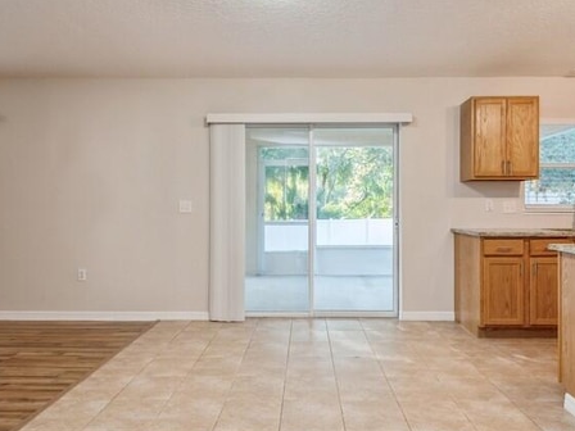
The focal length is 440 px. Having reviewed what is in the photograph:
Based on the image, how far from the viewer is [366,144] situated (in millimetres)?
4636

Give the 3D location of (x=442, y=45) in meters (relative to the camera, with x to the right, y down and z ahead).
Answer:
(1.26, -1.39, 3.53)

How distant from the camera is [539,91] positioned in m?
4.35

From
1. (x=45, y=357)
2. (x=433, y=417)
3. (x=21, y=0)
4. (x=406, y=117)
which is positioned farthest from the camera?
(x=406, y=117)

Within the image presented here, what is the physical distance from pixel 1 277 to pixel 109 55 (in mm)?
2552

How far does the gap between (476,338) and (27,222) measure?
177 inches

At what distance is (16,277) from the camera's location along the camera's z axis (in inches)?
183

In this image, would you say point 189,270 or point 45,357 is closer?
point 45,357

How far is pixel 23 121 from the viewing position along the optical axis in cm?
463

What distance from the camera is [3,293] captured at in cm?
466

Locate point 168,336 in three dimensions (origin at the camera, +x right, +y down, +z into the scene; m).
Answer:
(-1.04, 1.06, 3.98)

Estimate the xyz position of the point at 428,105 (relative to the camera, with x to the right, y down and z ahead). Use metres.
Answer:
(1.43, -1.11, 4.42)

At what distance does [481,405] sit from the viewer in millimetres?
2539

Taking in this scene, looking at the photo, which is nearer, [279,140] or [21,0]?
[21,0]

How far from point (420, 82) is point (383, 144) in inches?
28.1

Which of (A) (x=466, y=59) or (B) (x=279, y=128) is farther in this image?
(B) (x=279, y=128)

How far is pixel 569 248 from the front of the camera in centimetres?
246

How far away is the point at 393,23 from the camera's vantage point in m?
3.10

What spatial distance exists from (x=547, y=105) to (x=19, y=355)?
5.22 metres

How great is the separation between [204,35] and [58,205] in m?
2.46

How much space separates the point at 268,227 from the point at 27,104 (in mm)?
2767

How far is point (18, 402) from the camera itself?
107 inches

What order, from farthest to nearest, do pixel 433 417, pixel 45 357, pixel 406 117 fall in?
pixel 406 117 → pixel 45 357 → pixel 433 417
